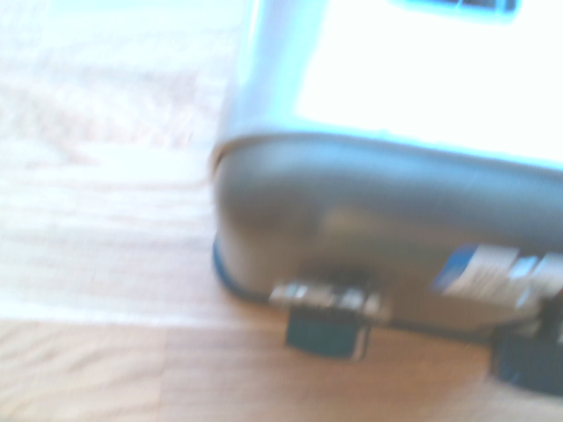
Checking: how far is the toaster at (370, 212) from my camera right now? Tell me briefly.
The toaster at (370, 212) appears at a camera distance of 13.8 centimeters.
